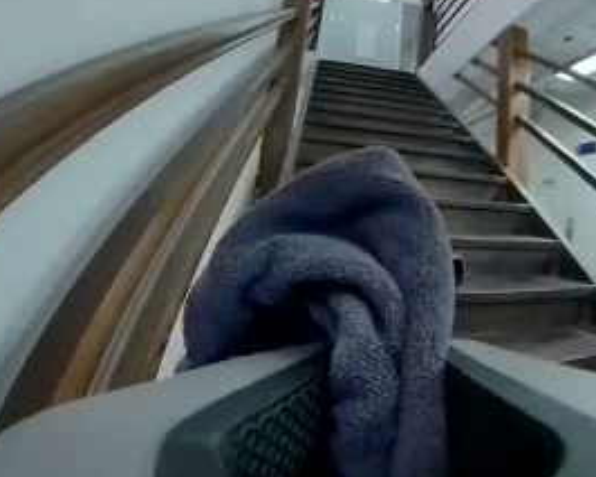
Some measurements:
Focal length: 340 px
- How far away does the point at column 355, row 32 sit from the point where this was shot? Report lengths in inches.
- The camera is 198.3 inches from the point at column 355, row 32.
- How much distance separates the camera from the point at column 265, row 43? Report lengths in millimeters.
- 1401 millimeters.
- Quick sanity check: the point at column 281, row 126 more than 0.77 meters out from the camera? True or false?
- True.
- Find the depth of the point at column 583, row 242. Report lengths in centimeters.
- The depth is 230.5 centimeters.
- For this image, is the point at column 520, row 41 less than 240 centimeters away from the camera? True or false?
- True.
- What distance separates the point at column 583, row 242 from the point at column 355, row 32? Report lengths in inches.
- Around 190.3 inches.
